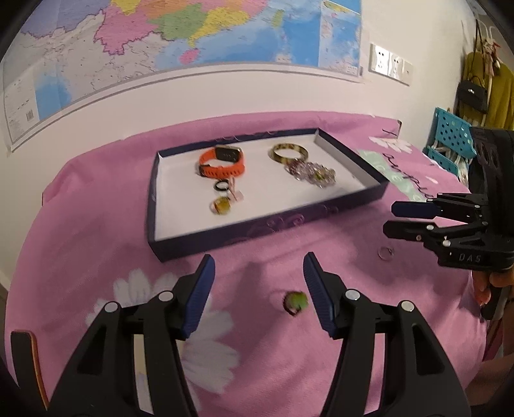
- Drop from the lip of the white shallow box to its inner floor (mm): 29
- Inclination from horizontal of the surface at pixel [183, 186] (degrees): 2
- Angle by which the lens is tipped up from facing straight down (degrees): 47
